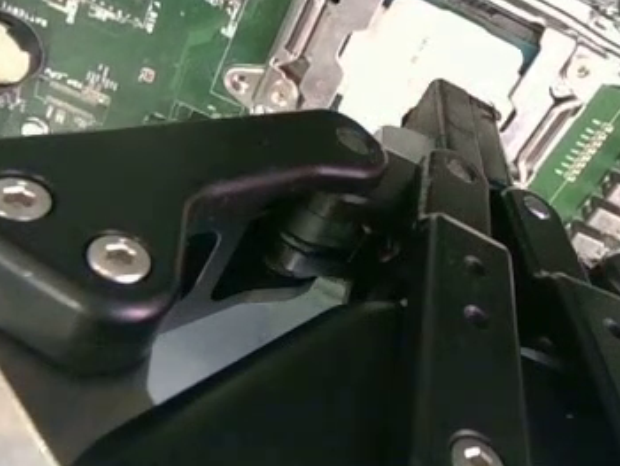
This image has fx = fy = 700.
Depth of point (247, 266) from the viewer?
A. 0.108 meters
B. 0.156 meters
A
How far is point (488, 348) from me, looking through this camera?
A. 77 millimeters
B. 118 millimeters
A
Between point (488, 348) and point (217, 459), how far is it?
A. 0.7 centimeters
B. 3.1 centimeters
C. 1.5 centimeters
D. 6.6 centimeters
B
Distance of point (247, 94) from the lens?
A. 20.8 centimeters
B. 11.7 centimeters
A
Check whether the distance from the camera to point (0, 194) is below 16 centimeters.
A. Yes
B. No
A
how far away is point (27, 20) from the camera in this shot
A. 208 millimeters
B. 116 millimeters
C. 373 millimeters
A
